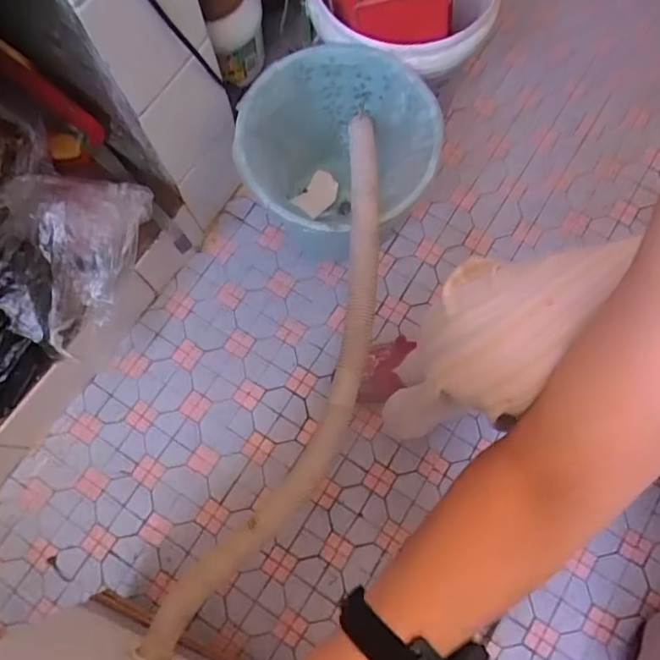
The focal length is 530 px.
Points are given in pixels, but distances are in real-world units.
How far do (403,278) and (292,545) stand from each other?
1.465 ft

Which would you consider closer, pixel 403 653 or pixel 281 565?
pixel 403 653

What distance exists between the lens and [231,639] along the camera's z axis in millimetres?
755

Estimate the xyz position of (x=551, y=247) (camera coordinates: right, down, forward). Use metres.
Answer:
(0.371, -0.138, 0.897)

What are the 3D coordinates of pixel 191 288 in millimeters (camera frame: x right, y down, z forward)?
(-224, -66, 866)

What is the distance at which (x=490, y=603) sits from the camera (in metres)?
0.338

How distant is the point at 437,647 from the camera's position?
13.18 inches

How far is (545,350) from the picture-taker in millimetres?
331

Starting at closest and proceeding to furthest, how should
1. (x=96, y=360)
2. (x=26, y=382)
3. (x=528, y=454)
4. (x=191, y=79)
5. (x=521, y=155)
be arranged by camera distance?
(x=528, y=454) < (x=191, y=79) < (x=26, y=382) < (x=96, y=360) < (x=521, y=155)

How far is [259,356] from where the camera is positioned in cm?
85.7

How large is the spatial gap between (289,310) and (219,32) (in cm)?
43.7

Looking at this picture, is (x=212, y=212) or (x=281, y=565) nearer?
(x=281, y=565)

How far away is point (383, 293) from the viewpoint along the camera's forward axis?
870 millimetres

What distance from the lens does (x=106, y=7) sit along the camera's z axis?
0.543 metres

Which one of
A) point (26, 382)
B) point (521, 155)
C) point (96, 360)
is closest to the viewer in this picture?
point (26, 382)

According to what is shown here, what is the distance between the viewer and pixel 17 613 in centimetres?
76.0

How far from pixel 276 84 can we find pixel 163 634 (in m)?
0.643

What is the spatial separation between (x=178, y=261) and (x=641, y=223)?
75.9 cm

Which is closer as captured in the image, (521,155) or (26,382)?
(26,382)

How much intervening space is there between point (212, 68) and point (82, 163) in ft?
0.847

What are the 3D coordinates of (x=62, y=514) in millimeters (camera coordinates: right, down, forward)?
(-399, 276, 797)

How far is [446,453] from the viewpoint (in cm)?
81.4

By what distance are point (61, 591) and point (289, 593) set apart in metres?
0.328
